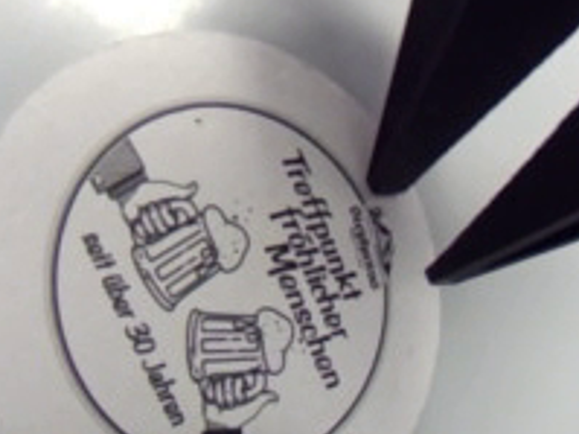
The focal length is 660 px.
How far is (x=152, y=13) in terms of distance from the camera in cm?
12.4

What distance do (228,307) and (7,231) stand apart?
0.04 meters

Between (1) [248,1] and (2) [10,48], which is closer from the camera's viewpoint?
(2) [10,48]

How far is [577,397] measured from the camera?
0.17 m

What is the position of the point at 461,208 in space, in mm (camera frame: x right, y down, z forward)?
(42, -3, 160)

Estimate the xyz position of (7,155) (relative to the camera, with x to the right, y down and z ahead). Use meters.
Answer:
(-0.048, -0.011, 0.105)

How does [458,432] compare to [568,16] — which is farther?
[458,432]

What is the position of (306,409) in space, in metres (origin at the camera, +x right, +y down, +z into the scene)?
(0.004, 0.037, 0.126)

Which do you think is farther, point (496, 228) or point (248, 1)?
point (248, 1)

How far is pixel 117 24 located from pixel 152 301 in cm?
5.3

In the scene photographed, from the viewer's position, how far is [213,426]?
0.378ft

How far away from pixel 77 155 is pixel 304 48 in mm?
57

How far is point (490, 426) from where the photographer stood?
153mm

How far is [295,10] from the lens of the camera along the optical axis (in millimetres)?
143

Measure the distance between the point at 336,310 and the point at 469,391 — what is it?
45mm

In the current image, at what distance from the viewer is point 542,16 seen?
0.12m

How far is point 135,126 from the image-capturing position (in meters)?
0.12

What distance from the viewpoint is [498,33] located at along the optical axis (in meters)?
0.12

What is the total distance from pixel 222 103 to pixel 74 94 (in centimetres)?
3.0

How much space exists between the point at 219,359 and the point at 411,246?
0.05 metres

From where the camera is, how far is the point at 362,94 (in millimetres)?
149
